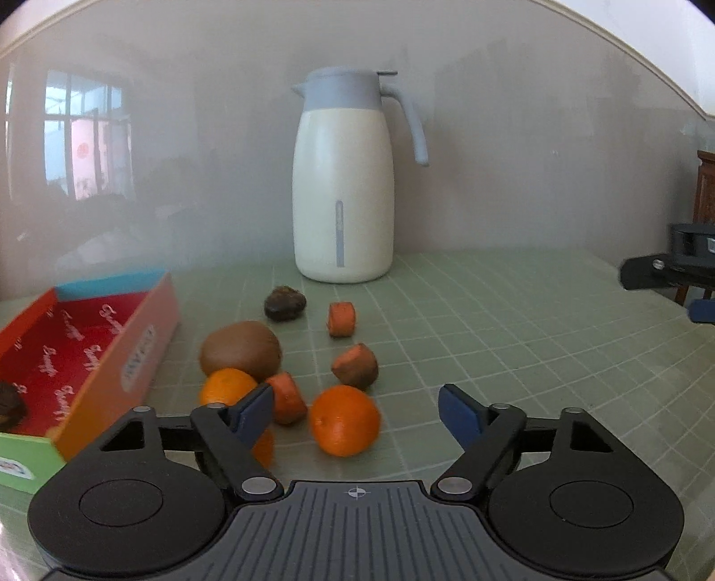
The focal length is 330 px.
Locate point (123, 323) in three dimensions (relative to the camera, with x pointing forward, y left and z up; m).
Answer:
(0.306, 0.260, -0.015)

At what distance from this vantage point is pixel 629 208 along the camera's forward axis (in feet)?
1.96

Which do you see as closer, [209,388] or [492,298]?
[209,388]

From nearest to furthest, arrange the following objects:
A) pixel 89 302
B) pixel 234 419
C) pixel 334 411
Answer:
pixel 234 419, pixel 334 411, pixel 89 302

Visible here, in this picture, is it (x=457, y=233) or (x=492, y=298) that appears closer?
(x=492, y=298)

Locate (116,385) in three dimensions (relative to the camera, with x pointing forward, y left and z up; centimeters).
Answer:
(16.6, 15.2, -4.8)

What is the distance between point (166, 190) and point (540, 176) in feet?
2.13

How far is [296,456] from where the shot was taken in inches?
6.96

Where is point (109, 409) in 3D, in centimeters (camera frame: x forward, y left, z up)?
(15.3, 14.9, -6.0)

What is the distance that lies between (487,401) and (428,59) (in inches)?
19.79

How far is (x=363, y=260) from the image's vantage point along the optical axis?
1.302 feet

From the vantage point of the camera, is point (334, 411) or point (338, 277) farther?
point (338, 277)

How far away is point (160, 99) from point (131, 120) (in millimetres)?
58

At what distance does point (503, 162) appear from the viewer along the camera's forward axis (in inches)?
19.95

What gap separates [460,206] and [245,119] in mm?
372

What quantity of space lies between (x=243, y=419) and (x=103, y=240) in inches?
20.83

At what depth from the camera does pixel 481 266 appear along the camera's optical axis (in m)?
0.47

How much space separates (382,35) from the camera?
1.270ft

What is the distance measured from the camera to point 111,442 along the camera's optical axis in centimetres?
6.9

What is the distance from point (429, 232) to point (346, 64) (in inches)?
12.00

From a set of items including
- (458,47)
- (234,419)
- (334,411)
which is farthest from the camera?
(458,47)

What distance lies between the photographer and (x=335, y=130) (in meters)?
0.34

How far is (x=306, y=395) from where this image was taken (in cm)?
22.7
